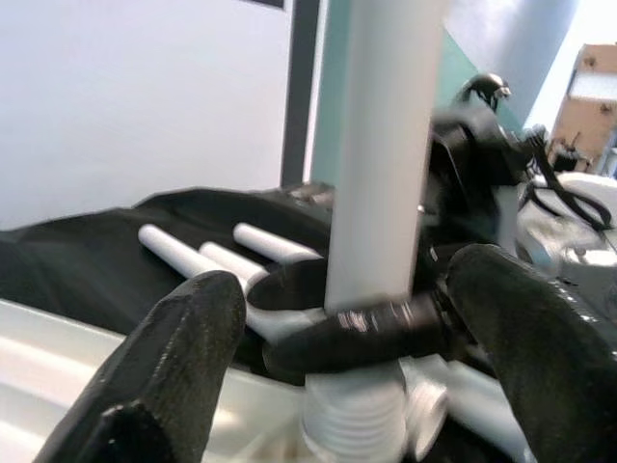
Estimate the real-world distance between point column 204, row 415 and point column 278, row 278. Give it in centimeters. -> Somewhere around 12.2 cm.
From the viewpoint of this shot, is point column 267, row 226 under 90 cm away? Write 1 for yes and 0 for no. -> 1
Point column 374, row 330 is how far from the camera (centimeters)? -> That's 15.0 cm.
